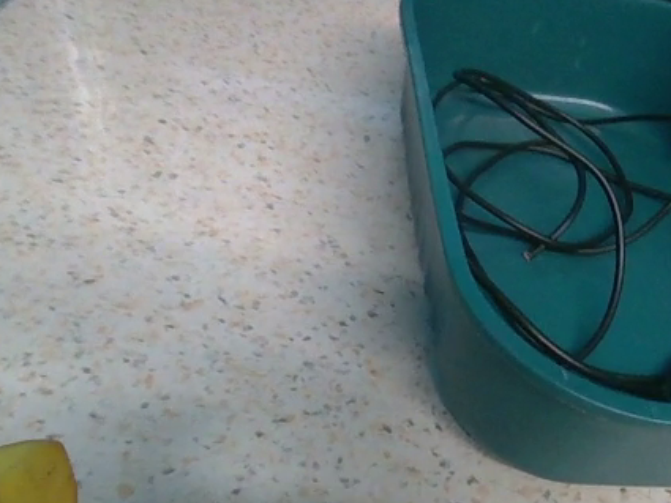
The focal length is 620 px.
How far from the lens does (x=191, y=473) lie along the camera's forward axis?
18.1cm

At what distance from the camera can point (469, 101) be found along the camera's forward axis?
12.66 inches

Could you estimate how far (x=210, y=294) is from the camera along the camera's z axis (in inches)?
8.96

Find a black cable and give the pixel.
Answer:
[618,248]

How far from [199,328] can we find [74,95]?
15.7 cm

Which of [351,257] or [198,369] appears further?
[351,257]

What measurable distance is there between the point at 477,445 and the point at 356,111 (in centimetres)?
18.8

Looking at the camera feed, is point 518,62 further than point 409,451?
Yes

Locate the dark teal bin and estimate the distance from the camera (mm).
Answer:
(494, 396), 163 mm

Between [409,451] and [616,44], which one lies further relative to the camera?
[616,44]

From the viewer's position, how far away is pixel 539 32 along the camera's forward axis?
1.029ft

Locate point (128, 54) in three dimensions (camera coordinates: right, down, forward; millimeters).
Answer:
(-111, -106, 337)

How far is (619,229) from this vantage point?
23.6 cm

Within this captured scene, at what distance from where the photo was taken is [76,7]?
14.47 inches

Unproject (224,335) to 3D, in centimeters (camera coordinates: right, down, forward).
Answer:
(-3.8, 2.9, 21.5)

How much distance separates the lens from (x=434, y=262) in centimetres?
18.9

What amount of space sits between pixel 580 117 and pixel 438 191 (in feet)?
0.627

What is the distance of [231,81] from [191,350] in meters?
0.171

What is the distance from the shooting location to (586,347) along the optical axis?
0.216 metres
